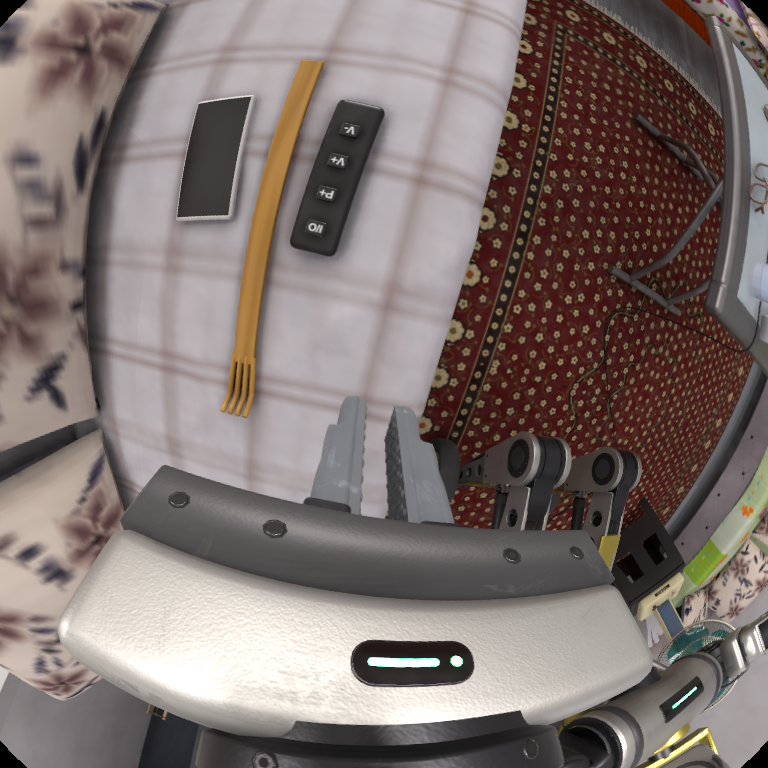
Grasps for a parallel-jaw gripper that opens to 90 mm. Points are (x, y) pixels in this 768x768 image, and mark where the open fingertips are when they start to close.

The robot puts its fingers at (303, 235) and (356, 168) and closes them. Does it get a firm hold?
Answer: No

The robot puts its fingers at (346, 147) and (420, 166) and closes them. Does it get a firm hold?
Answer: No

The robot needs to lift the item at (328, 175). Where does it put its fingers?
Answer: [[304, 169], [371, 184]]

